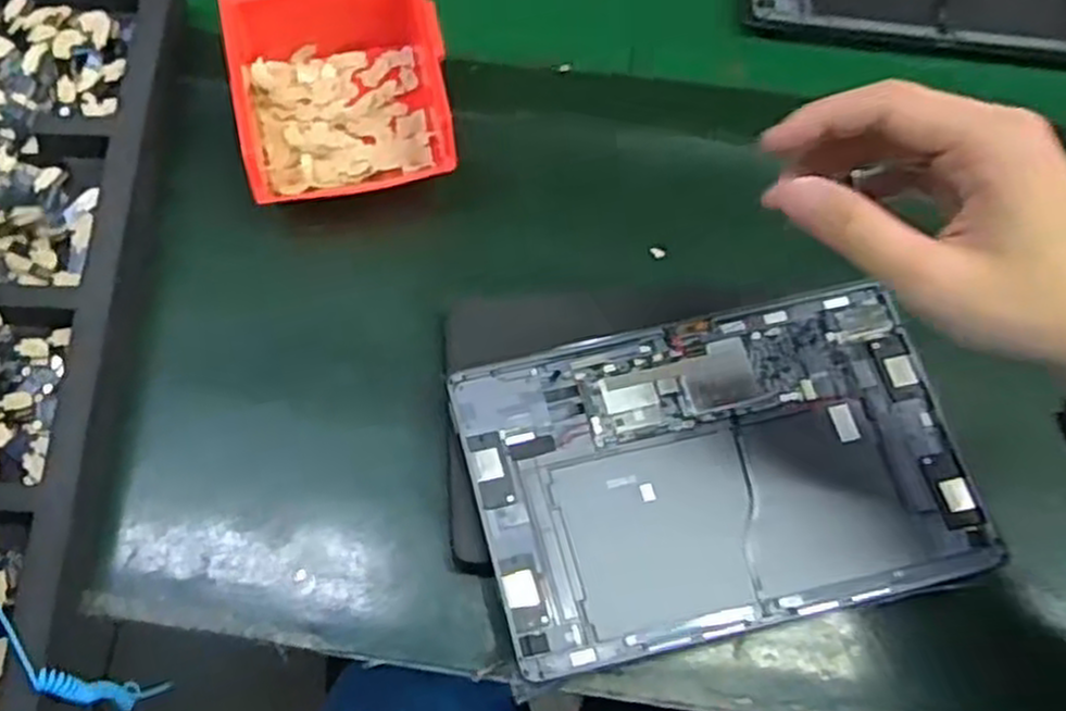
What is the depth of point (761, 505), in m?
0.446
